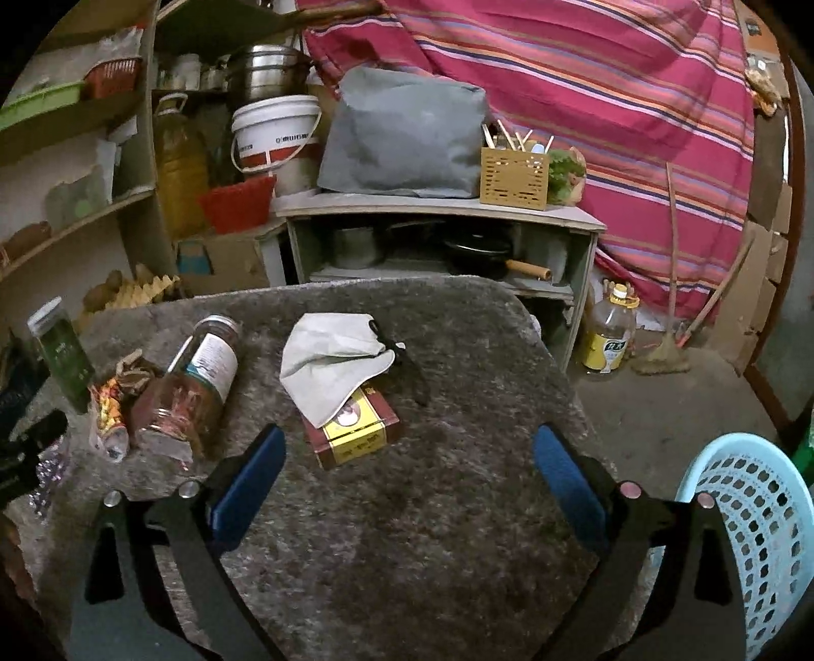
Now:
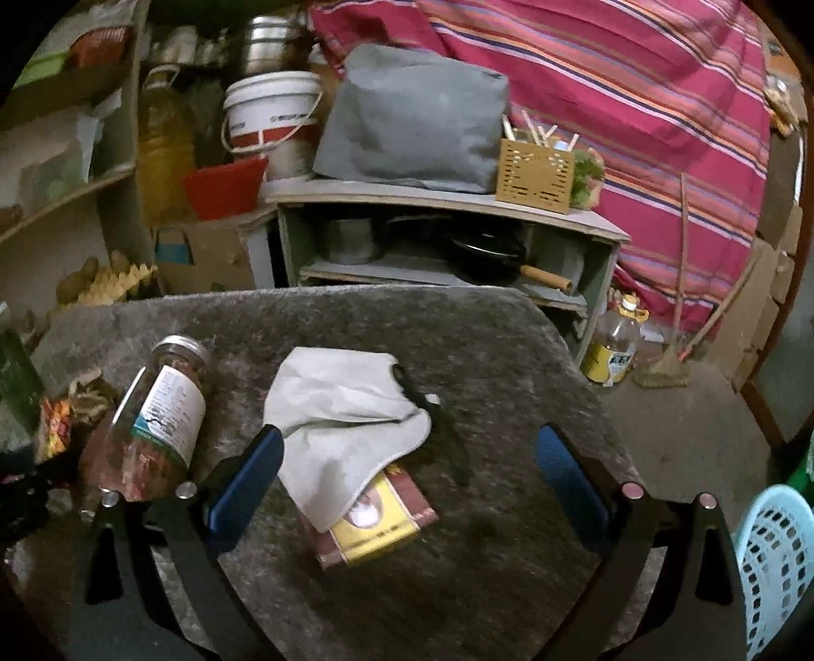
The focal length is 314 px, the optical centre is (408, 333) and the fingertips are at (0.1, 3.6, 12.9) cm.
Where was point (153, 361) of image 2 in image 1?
[196, 334]
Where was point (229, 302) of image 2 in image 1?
[252, 296]
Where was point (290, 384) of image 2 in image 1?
[301, 336]
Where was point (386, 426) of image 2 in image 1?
[364, 359]
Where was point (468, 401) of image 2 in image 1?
[434, 354]
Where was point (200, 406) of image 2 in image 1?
[234, 363]
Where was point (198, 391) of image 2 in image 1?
[232, 353]
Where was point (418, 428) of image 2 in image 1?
[386, 360]
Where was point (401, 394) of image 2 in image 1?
[376, 339]
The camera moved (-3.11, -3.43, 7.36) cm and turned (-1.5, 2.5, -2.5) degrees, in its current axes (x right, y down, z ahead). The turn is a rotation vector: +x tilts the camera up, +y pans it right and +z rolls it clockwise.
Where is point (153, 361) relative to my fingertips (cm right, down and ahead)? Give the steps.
Same point in image 1: (196, 334)
Lens distortion: too large to triangulate
Estimated depth ~ 15.9 cm
Right of the camera ~ -17.2 cm
Down from the camera ~ 1.9 cm
From the fingertips = (right, down, depth) - fingertips = (-17.2, 1.9, 15.9) - (0.1, 3.6, 12.9) = (-17.3, -1.7, 3.0) cm
Between the fingers? no
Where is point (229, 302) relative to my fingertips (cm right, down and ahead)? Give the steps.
Same point in image 1: (252, 296)
Lens distortion: significant, but it mostly cancels in the depth
Without the rotation = (252, 296) rotated by (1.5, -2.5, 2.5) degrees = (236, 279)
Shift in y = 279 - 302 = -23 px
Pixels from centre = 279 - 333 = -54 px
Depth = (focal length * move down - pixels from centre * move ahead) / shift = (314 * (-3.43) - (-54) * 7.36) / (-23) = (-1077.02 - (-397.44)) / (-23) = -679.58 / (-23) = 29.5 cm
Right of the camera ~ -19.1 cm
Down from the camera ~ -3.4 cm
From the fingertips = (right, down, depth) - fingertips = (-19.1, -3.4, 29.5) - (0.1, 3.6, 12.9) = (-19.2, -7.0, 16.6) cm
Between the fingers? no
